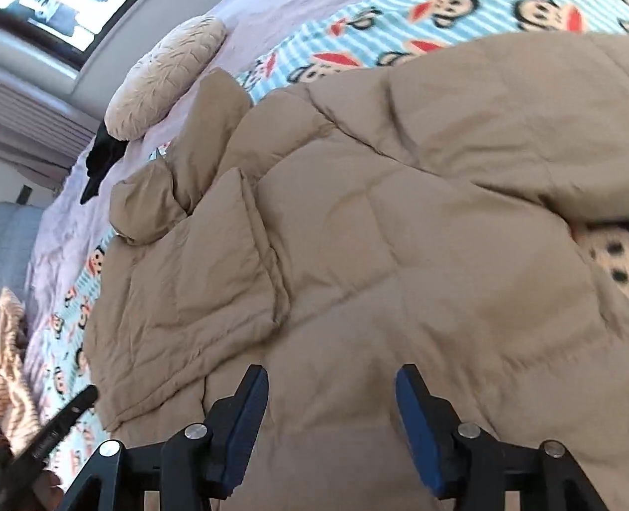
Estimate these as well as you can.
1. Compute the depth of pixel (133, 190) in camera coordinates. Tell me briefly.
Pixel (133, 190) sits 31.1 cm from the camera.
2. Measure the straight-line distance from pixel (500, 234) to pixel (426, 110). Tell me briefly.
As the crow flies, pixel (500, 234) to pixel (426, 110) is 9.9 cm.
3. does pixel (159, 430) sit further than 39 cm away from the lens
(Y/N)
N
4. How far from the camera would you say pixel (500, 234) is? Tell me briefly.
The camera sees pixel (500, 234) at a depth of 12.7 cm.
